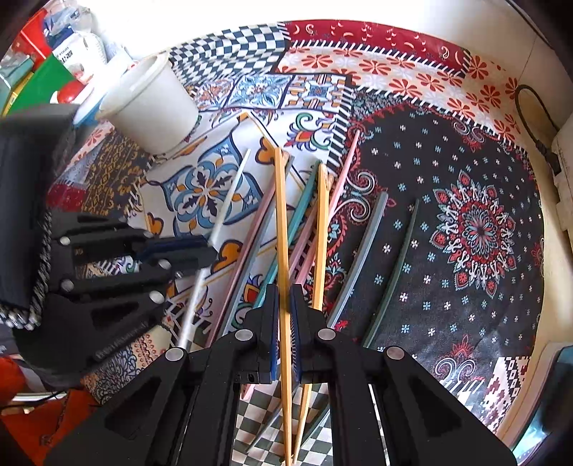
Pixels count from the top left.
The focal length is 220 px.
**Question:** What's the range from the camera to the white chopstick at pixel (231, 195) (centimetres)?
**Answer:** 18.1 cm

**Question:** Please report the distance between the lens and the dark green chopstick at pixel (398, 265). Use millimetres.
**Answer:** 136 mm

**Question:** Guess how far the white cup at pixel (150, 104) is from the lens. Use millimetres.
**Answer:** 154 mm

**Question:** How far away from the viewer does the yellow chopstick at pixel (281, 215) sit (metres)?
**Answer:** 0.127 m

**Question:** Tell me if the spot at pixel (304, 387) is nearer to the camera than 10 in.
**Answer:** yes

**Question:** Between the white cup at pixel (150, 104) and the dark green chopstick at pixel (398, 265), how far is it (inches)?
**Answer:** 9.9 in

